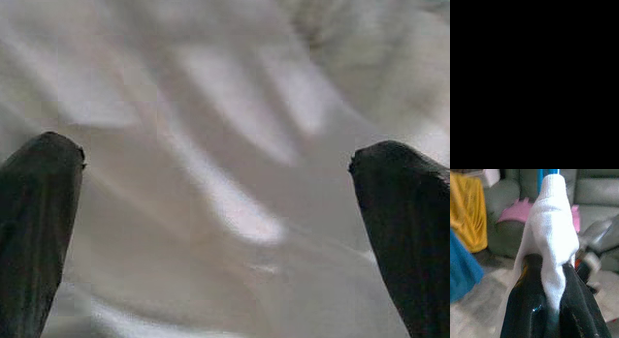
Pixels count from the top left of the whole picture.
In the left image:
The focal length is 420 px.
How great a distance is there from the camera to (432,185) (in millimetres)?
76

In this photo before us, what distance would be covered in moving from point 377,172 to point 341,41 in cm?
97.8

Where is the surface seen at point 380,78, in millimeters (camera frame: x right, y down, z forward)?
(342, -199, 947)

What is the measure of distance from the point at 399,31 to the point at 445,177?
101.9cm

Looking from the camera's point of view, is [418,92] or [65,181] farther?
[418,92]

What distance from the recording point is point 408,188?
0.268ft

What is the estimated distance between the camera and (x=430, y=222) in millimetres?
75

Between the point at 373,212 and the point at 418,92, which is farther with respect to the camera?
the point at 418,92

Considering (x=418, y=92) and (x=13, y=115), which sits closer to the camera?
(x=13, y=115)

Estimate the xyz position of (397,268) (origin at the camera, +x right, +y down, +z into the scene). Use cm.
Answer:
(3.4, 2.0, 8.7)

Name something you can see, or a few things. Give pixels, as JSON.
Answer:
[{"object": "white fabric", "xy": [200, 109]}]

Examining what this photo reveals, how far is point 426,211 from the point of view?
0.250ft

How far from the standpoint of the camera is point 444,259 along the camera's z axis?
0.237 feet

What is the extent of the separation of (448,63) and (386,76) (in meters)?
0.13

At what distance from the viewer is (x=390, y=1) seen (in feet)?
3.32

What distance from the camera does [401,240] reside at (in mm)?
85

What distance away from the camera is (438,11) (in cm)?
97.8

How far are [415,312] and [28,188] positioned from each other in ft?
0.24
